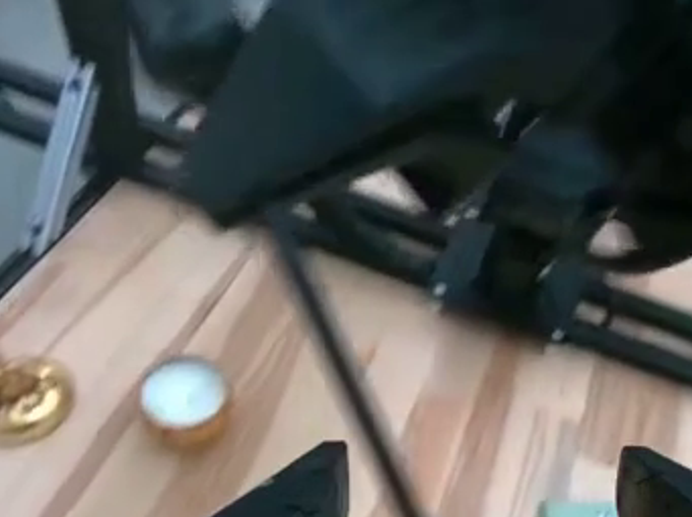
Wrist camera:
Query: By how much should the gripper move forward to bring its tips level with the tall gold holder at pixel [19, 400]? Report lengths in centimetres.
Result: 30.8 centimetres
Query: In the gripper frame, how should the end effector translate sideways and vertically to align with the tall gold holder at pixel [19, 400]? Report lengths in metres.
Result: 0.285 metres to the left, 0.126 metres down
